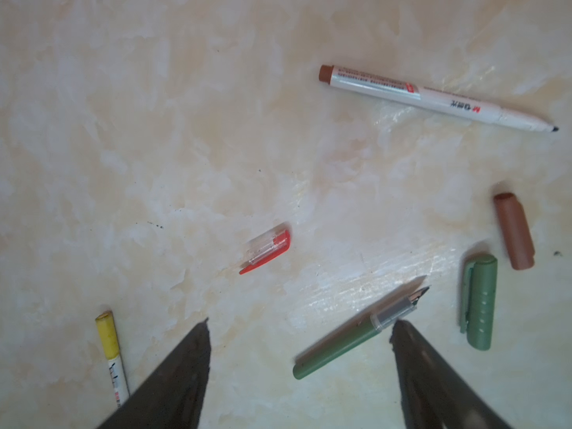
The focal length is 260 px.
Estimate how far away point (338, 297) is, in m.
0.194
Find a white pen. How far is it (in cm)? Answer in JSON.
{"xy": [343, 77], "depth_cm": 15.3}
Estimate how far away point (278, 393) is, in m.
0.224
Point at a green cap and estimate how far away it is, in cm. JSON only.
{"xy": [479, 277], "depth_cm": 16.1}
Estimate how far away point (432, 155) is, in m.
0.161
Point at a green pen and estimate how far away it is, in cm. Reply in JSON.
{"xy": [379, 320], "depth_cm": 18.1}
